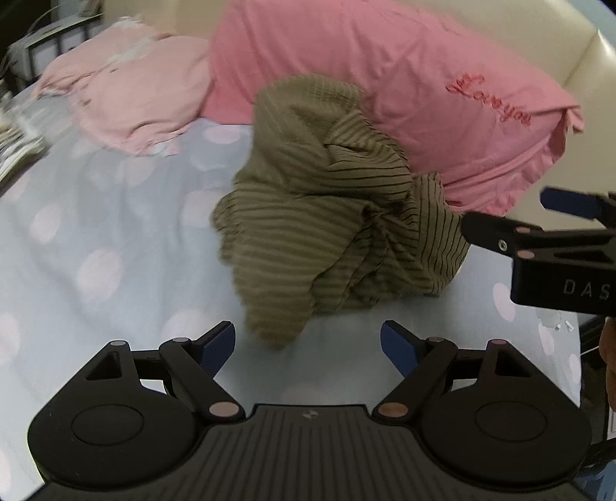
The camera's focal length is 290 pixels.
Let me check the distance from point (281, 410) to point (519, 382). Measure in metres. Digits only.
0.07
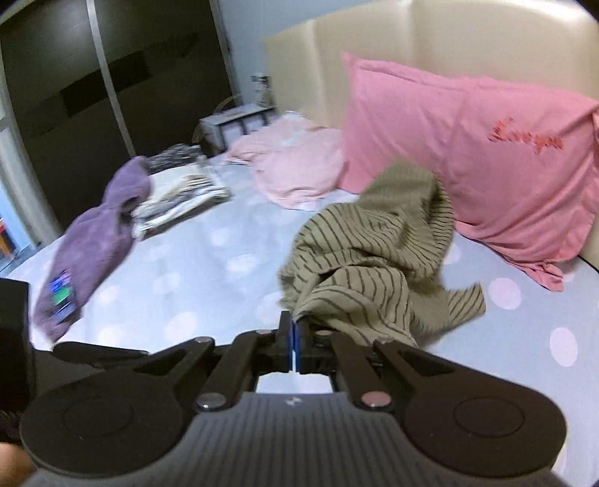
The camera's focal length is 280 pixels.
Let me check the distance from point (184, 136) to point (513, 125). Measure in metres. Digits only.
2.13
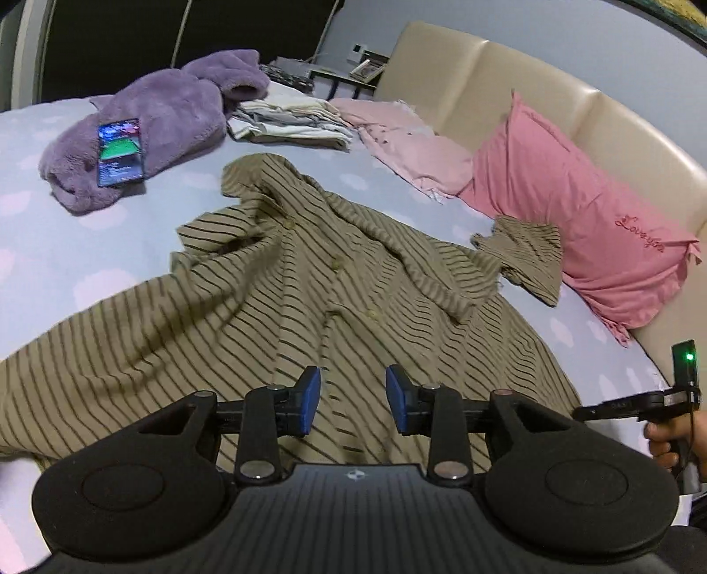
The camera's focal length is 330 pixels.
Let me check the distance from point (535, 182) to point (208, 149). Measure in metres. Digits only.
0.76
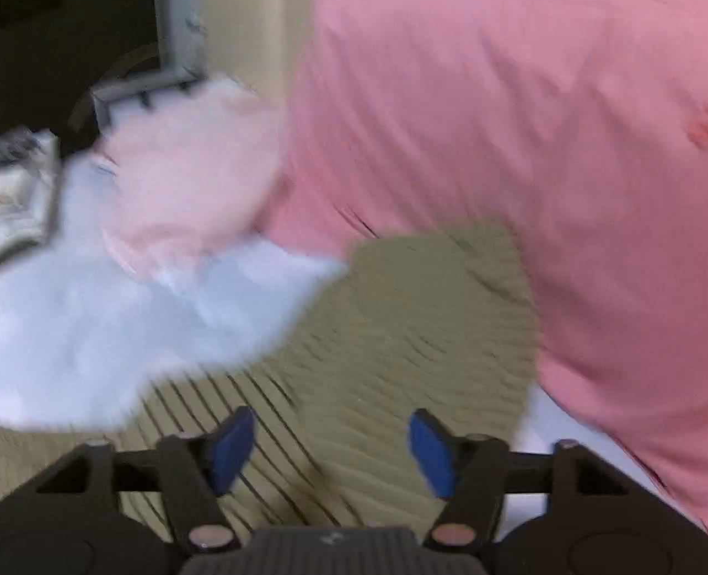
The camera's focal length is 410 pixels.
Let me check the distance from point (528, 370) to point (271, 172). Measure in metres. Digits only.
0.37
